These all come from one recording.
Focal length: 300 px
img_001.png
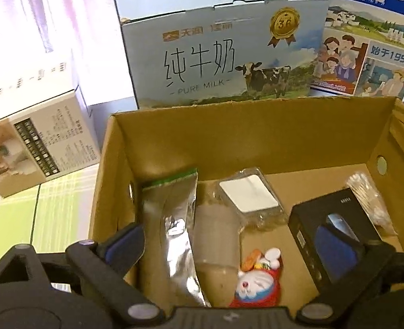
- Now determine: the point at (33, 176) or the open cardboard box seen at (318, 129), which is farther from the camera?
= point at (33, 176)
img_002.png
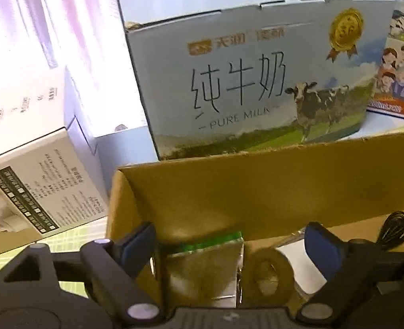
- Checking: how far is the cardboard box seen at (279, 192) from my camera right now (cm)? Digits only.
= 22.5
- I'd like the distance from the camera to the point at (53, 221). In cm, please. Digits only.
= 29.1
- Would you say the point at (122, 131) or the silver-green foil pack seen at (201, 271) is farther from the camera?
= point at (122, 131)
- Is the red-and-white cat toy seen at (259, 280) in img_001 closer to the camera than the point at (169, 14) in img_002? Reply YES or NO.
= NO
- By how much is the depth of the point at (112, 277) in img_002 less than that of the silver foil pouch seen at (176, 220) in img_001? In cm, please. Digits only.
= 21.1
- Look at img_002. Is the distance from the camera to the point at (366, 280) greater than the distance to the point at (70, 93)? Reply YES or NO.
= NO
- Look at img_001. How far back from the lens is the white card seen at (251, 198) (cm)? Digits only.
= 32.3
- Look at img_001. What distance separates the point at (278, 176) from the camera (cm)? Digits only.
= 38.1
